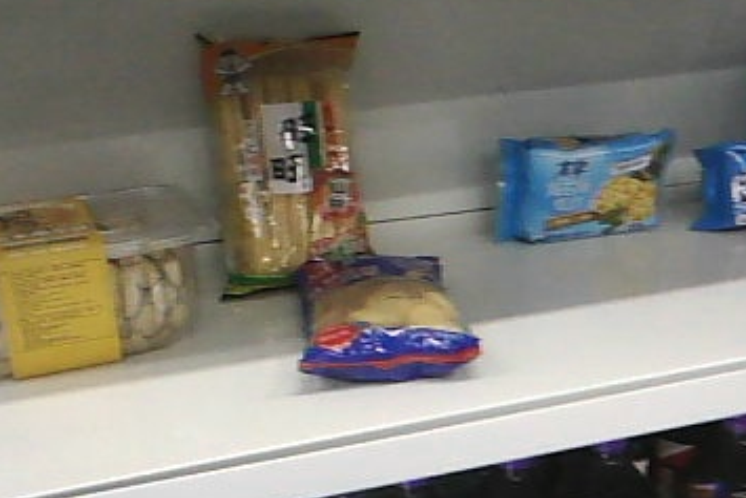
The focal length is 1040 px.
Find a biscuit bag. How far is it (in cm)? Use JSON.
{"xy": [293, 209], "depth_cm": 83.2}
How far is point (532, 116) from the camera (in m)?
0.894
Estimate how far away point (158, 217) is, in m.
0.731
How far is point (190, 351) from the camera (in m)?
0.738
